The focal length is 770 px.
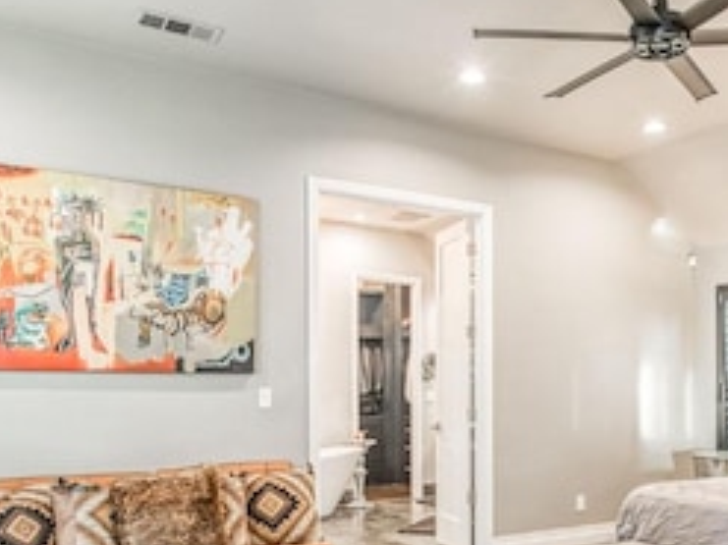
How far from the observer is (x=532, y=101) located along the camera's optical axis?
5002mm

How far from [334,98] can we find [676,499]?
3188 millimetres

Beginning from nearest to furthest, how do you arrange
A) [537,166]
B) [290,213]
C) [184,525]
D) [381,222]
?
[184,525]
[290,213]
[537,166]
[381,222]

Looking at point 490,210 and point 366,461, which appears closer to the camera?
point 490,210

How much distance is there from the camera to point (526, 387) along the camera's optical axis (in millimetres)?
5469

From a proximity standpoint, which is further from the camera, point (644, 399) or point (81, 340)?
point (644, 399)

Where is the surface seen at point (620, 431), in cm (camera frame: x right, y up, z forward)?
(208, -128, 579)

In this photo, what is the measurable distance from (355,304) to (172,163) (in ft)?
12.4

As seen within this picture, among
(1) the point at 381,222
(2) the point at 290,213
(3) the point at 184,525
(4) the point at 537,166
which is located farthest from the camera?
(1) the point at 381,222

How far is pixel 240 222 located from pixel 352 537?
292cm

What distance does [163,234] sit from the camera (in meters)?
4.50

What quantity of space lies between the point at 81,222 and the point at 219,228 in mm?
698

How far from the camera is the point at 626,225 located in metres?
6.11

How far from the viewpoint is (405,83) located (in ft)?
15.9

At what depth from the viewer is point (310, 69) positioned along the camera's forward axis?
473 centimetres

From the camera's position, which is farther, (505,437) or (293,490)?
(505,437)

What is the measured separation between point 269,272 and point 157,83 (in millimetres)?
1168

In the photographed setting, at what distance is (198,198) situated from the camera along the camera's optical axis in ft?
15.1

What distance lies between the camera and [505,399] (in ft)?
17.7

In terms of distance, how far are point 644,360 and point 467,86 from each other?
271 cm

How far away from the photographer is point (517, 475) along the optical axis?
17.5 feet

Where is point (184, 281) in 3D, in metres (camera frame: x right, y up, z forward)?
(-0.95, -0.09, 4.51)

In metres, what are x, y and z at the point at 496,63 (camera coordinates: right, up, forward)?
(0.78, 1.14, 4.46)
